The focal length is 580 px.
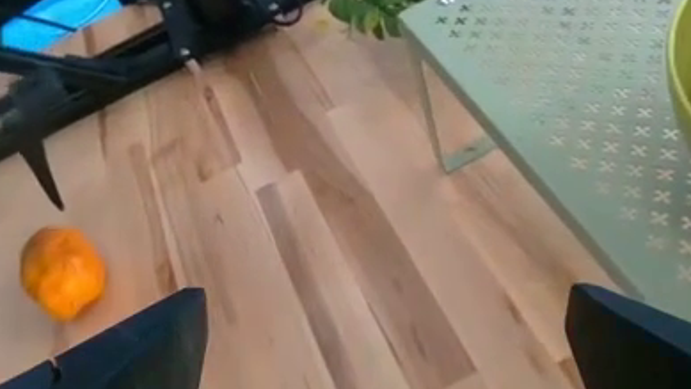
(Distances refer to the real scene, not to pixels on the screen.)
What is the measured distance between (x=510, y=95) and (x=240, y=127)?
332 mm

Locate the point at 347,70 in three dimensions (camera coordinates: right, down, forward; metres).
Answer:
(0.002, -0.122, 0.567)

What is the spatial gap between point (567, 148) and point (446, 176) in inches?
7.89

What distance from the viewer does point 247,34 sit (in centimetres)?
64.1

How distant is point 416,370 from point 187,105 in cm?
37.7

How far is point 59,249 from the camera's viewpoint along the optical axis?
18.10 inches

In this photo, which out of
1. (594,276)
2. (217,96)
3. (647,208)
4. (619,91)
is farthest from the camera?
(217,96)

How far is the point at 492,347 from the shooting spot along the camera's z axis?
0.369 m

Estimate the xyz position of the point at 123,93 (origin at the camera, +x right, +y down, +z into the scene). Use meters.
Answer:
(-0.250, -0.114, 0.645)

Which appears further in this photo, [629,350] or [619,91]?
[619,91]

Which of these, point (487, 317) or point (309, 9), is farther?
point (309, 9)

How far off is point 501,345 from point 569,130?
16.4cm

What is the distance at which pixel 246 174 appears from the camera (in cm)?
52.1

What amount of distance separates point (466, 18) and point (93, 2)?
0.639 m

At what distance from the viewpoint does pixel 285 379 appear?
39.4 cm

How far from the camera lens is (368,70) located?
55.8cm

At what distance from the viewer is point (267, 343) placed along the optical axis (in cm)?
41.5

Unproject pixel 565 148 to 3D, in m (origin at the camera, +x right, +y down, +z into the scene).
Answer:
(0.099, -0.021, 0.259)

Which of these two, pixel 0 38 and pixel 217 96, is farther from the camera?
pixel 0 38

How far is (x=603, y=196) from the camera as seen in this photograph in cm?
24.0

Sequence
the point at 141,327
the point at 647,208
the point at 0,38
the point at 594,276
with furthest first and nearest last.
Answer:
the point at 0,38
the point at 594,276
the point at 647,208
the point at 141,327

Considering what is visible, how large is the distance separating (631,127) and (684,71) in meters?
0.064

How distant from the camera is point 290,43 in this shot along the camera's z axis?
619mm
